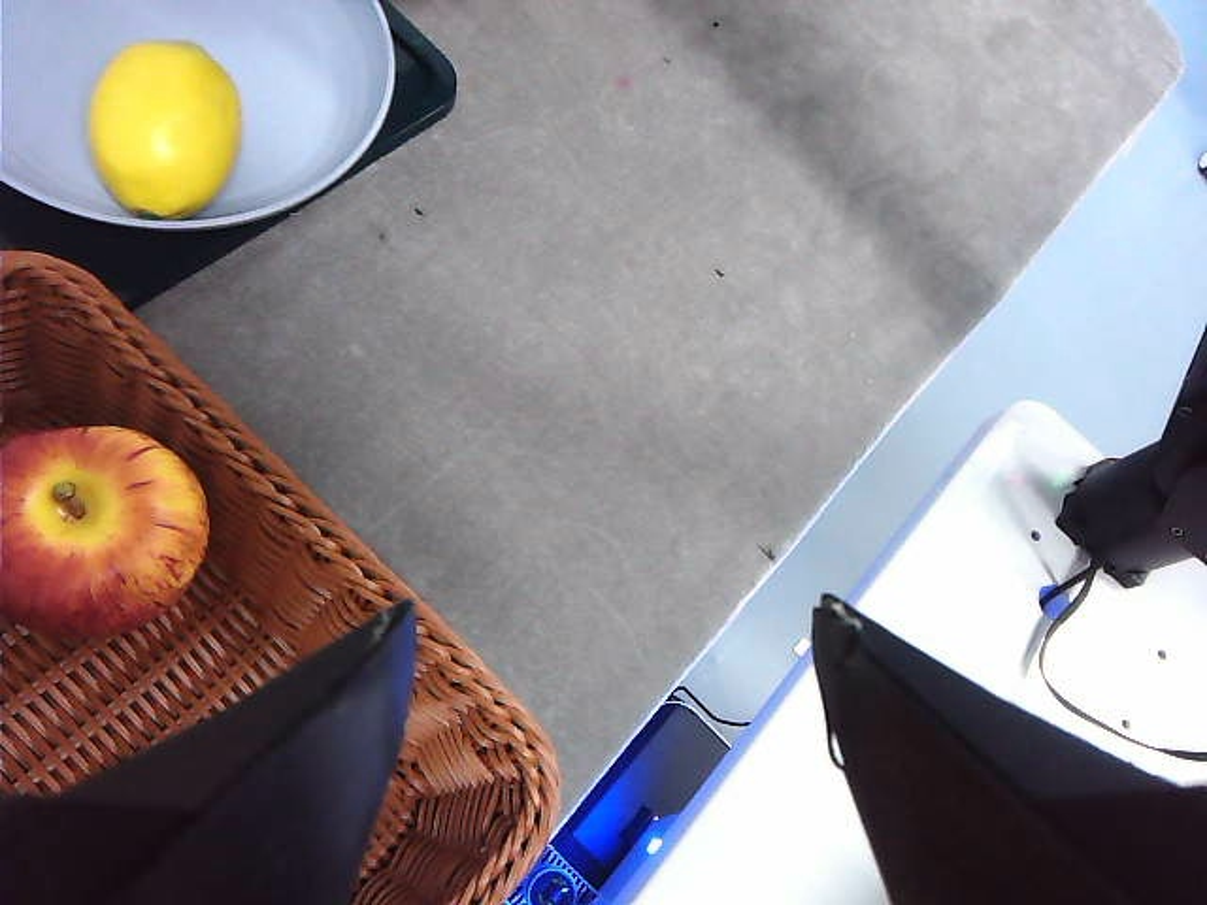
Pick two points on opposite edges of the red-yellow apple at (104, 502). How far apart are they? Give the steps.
Actual span ≈ 6.9 cm
Opposite edges: (104, 427), (104, 634)
Span in the image = 634 - 427 = 207 px
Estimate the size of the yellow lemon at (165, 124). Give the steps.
Actual span ≈ 7.4 cm
Opposite edges: (165, 42), (165, 217)
Span in the image = 217 - 42 = 175 px
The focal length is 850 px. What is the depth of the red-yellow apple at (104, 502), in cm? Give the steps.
Depth = focal length * actual span / span in the image = 850 * 6.9 / 207 = 28.3 cm
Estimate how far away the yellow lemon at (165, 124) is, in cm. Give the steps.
Depth = focal length * actual span / span in the image = 850 * 7.4 / 175 = 35.9 cm
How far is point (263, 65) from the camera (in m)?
0.44
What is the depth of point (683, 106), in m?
0.53
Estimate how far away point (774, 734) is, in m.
0.40
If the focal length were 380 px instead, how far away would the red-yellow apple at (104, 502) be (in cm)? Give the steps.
Depth = focal length * actual span / span in the image = 380 * 6.9 / 207 = 12.7 cm
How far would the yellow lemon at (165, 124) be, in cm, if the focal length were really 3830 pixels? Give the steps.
Depth = focal length * actual span / span in the image = 3830 * 7.4 / 175 = 162.0 cm
